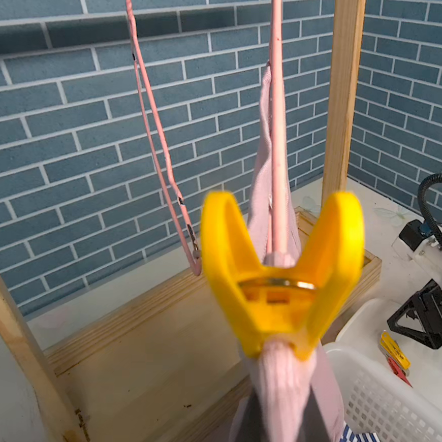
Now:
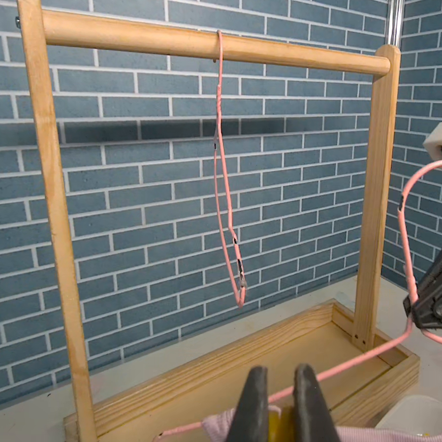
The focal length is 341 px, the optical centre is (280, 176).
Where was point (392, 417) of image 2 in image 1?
[356, 318]
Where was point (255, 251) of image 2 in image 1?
[214, 165]
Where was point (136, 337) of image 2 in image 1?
[98, 264]
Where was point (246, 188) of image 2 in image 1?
[197, 97]
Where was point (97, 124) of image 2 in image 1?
out of view
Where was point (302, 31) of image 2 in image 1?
out of view
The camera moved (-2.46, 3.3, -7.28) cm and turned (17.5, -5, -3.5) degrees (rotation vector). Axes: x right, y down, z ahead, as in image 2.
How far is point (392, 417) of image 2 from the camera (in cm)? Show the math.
Match in image 1: (356, 318)
Lens distortion: small, but non-square pixels can throw off triangulation
Depth by eye ≈ 51.9 cm
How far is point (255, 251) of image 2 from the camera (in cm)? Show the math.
Match in image 1: (214, 165)
Lens distortion: small, but non-square pixels can throw off triangulation
Depth by eye ≈ 86.1 cm
